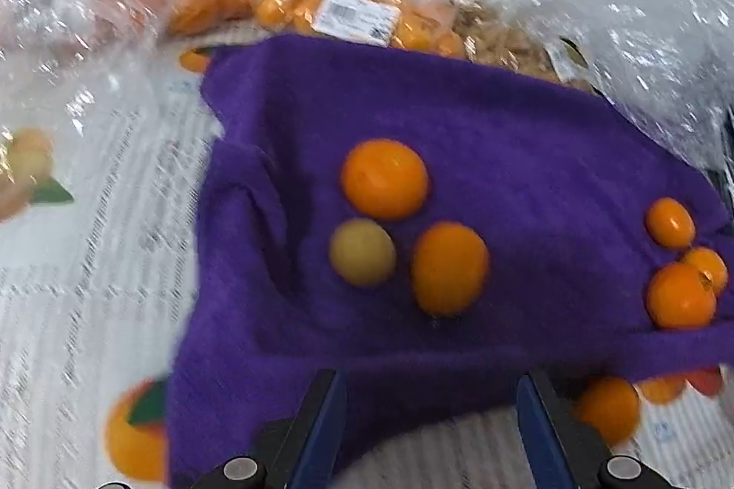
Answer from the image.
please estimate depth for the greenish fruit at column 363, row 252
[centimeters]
Around 18.2cm.
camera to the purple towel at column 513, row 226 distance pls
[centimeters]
Around 25.0cm.
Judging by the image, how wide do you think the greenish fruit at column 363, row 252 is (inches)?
Around 1.1in.
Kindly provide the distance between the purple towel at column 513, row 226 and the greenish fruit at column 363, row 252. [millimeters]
Around 101mm.
